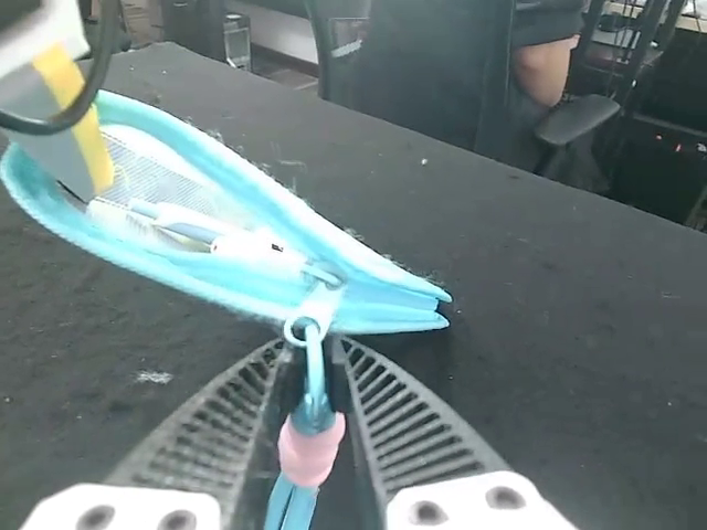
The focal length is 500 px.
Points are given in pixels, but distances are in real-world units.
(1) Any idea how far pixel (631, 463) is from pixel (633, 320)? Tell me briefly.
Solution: Between pixel (631, 463) and pixel (633, 320), the distance is 3.9 inches.
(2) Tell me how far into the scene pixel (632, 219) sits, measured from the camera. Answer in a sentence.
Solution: From where the picture was taken, pixel (632, 219) is about 15.2 inches away.
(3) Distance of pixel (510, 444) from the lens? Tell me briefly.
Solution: In camera coordinates, pixel (510, 444) has a depth of 9.5 inches.
